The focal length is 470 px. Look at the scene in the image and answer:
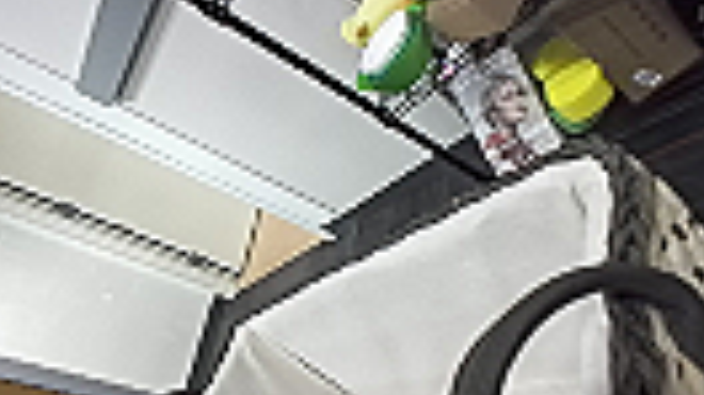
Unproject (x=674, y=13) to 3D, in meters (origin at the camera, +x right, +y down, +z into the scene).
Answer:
(0.571, -0.325, 0.814)

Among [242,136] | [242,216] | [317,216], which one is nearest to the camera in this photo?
[242,136]

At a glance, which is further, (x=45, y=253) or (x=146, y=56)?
(x=45, y=253)

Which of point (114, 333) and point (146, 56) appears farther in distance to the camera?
point (114, 333)

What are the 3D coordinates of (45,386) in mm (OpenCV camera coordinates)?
(-752, 466, 1146)

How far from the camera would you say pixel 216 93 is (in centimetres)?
159.8

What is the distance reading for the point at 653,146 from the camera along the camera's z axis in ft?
3.65

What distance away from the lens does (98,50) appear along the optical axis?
1457mm

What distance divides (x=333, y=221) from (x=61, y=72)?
3.899 ft

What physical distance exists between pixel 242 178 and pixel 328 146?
421mm

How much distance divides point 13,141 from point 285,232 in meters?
1.49

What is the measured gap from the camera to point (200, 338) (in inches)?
120.75

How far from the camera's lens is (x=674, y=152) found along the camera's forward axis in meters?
1.06

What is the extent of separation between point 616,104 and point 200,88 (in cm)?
123.6

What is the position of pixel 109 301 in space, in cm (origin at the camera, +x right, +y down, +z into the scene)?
(-139.3, 60.1, 270.4)

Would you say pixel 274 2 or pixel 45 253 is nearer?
pixel 274 2

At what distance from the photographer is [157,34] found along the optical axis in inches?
56.23

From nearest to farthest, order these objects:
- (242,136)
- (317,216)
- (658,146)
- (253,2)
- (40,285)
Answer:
(658,146) < (253,2) < (242,136) < (317,216) < (40,285)

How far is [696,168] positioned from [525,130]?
37.5 centimetres

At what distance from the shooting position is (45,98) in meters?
1.69

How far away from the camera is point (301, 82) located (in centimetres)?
153.1

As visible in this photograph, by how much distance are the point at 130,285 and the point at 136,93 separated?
61.64 inches

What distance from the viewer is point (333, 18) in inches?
52.10
